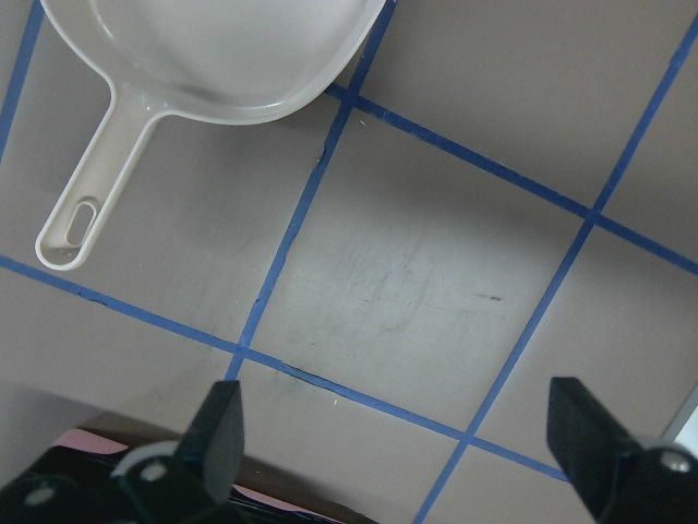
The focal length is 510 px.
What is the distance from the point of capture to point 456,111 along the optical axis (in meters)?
0.422

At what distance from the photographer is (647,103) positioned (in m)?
0.432

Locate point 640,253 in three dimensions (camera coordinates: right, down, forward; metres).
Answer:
(0.259, -0.006, 0.467)

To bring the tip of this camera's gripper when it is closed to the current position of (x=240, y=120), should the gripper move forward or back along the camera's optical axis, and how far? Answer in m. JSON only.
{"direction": "forward", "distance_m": 0.228}

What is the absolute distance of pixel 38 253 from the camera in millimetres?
349

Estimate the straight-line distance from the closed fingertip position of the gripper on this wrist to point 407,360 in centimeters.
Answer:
32.3

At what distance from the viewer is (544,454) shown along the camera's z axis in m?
0.515

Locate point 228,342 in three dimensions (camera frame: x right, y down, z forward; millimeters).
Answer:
(-116, 73, 457)

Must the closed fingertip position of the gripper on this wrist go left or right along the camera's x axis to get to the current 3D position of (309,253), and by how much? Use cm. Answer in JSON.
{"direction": "left", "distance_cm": 5.4}

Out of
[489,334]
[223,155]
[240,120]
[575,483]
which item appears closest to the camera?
[575,483]

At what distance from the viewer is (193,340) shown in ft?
1.488

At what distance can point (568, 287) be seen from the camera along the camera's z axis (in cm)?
47.0

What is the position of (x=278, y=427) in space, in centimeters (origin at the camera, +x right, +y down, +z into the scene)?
(-7.5, 15.8, 48.3)

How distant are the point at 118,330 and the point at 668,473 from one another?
17.41 inches

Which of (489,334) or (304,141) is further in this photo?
(489,334)

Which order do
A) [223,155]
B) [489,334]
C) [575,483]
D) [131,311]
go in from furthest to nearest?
[489,334], [131,311], [223,155], [575,483]

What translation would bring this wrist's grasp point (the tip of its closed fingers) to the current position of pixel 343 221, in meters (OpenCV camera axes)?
(-0.024, -0.072, 0.278)

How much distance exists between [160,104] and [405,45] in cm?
19.7

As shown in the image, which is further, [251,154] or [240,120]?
[251,154]

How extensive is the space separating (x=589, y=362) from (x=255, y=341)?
0.318 metres

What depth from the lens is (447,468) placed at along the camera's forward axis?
51.0 cm

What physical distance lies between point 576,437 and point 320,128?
13.33 inches

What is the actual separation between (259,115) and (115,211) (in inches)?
5.74

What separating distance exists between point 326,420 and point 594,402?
389 mm

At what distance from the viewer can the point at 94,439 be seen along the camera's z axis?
0.460 m

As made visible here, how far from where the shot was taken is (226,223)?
429 millimetres
